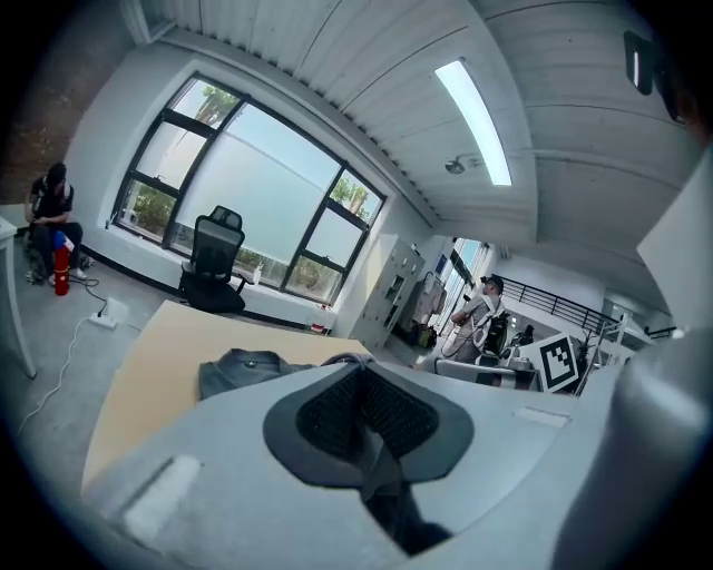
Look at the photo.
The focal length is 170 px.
Operator: distance from camera to pixel [281, 262]?
(1) 1.56 m
(2) 2.21 m
(3) 1.10 m
(4) 3.14 m
Robot: (2) 2.21 m
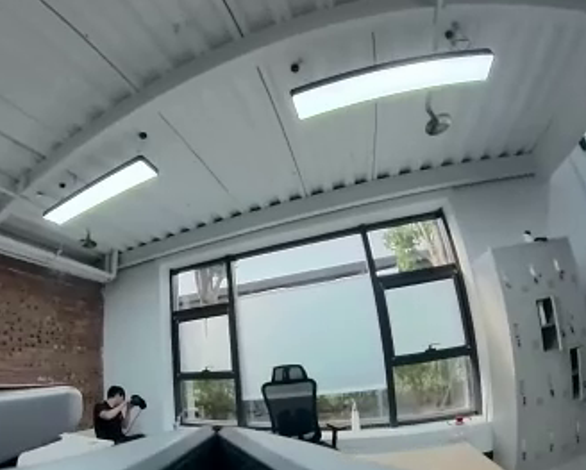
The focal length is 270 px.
Operator: distance from camera to pixel [345, 74]?
(1) 0.96 m
(2) 1.37 m
(3) 1.94 m
(4) 2.76 m
Robot: (2) 1.37 m
